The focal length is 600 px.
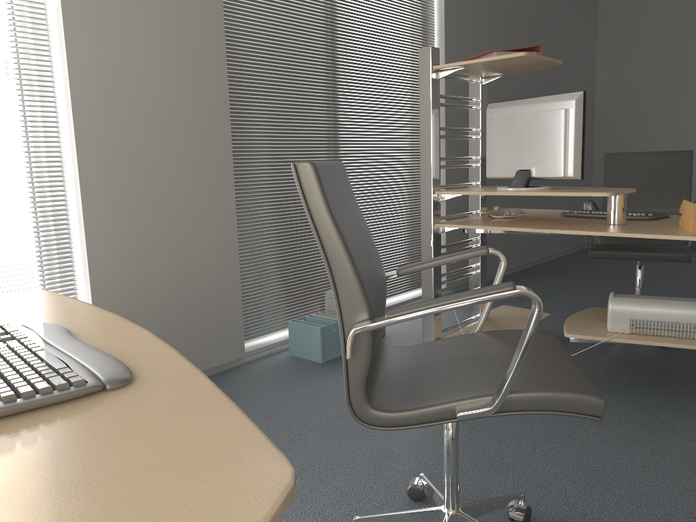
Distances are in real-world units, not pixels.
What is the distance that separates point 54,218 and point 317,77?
1730mm

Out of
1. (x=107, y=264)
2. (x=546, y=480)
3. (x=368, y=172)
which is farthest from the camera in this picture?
(x=368, y=172)

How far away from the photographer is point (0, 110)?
7.57 ft

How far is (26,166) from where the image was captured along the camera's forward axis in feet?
7.87

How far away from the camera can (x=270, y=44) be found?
10.8 feet

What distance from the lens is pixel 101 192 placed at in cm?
257

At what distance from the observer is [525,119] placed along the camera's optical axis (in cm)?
276

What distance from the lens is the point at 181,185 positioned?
9.39 ft

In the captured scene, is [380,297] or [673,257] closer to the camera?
[380,297]

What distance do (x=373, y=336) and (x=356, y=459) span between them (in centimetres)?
99

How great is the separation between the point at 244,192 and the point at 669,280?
12.0ft

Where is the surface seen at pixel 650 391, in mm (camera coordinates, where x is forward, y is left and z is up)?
(2655, -1334, -576)

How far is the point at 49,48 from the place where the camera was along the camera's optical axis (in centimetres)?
250

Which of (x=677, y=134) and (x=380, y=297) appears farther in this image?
(x=677, y=134)

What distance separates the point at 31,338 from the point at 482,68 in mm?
2377

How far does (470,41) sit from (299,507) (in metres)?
3.90

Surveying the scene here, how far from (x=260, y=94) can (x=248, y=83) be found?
98 mm

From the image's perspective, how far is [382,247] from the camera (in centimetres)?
417

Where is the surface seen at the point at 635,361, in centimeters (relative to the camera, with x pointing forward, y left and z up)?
(304, -145, -51)

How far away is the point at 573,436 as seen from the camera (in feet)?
7.41

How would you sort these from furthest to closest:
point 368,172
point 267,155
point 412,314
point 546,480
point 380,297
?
1. point 368,172
2. point 267,155
3. point 546,480
4. point 380,297
5. point 412,314

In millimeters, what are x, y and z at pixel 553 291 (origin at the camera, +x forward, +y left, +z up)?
(4694, -1601, -236)

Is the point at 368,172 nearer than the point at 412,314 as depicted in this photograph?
No
